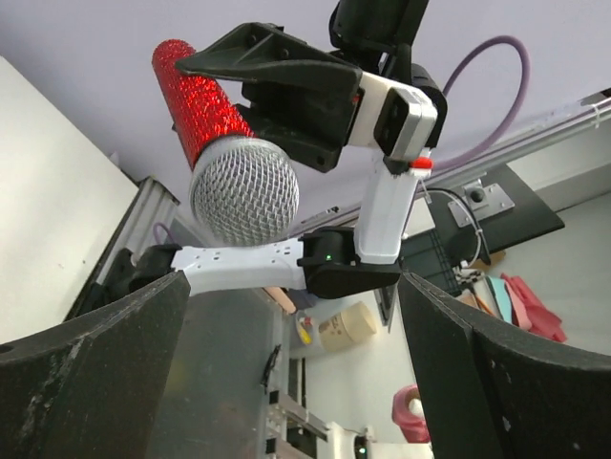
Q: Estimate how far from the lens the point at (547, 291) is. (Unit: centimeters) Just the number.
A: 240.5
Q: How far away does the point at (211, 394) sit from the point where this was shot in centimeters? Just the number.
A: 74.0
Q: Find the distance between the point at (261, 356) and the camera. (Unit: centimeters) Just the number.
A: 95.0
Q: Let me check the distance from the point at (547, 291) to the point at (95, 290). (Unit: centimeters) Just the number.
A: 263.9
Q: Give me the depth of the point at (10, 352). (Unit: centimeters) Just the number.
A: 7.3
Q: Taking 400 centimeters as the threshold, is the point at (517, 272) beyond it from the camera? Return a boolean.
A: False
